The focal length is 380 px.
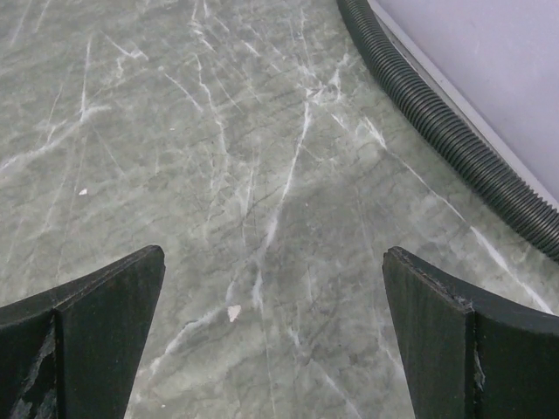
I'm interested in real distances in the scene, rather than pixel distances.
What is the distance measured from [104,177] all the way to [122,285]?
0.173m

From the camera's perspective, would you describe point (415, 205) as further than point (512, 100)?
No

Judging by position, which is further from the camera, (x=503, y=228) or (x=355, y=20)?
(x=355, y=20)

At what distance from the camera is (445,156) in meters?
0.250

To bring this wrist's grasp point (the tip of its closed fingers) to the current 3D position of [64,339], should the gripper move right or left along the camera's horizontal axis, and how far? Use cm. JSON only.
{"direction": "left", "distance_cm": 4.6}

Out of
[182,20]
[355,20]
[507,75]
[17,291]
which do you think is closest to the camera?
[17,291]

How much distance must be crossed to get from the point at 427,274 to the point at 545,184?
0.767ft

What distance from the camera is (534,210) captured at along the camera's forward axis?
21.9 centimetres

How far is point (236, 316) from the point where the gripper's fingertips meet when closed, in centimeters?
7.9

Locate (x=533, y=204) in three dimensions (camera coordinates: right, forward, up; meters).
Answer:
(0.151, 0.220, 0.003)

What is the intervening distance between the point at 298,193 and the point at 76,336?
7.03 inches

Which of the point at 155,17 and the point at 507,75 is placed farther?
the point at 155,17

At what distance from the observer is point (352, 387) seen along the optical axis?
19.3 centimetres

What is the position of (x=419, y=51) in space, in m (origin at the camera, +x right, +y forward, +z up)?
(0.130, 0.345, 0.146)

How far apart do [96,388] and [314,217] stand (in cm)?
16.6

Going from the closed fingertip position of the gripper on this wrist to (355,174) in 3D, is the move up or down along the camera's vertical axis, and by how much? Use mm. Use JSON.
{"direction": "up", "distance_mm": 42}

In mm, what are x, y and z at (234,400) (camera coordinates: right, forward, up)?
(-23, 191, -96)

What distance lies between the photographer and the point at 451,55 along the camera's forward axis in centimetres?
32.5

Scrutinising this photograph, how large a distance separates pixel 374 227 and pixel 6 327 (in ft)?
0.660

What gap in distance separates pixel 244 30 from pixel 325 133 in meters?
0.139

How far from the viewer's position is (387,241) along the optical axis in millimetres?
234

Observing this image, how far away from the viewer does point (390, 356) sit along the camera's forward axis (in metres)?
0.200

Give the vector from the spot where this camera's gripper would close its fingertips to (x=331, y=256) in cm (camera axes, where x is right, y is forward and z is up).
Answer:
(3.4, 8.0, -1.0)

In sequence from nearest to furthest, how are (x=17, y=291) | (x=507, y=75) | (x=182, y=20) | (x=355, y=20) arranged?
(x=17, y=291) < (x=507, y=75) < (x=355, y=20) < (x=182, y=20)

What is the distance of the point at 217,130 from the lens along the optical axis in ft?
0.924

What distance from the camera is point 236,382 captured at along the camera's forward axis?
0.641 feet

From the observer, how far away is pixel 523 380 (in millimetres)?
60
